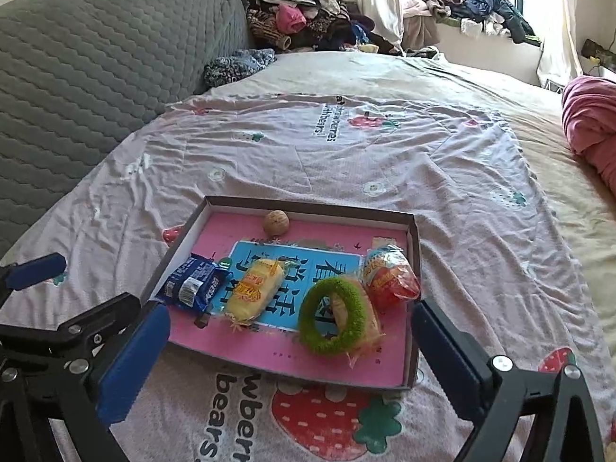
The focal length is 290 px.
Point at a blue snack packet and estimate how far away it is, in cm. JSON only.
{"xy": [194, 284], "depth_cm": 31.8}
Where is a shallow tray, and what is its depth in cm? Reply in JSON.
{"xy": [393, 343], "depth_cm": 26.8}
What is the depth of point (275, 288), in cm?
31.5
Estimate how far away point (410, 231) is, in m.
0.364
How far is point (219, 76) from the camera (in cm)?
107.3
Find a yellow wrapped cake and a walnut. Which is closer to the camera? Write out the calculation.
Yellow wrapped cake: at (255, 289), depth ≈ 30.6 cm
Walnut: at (276, 222), depth ≈ 38.7 cm
Comparison: 30.6 < 38.7
Closer: yellow wrapped cake
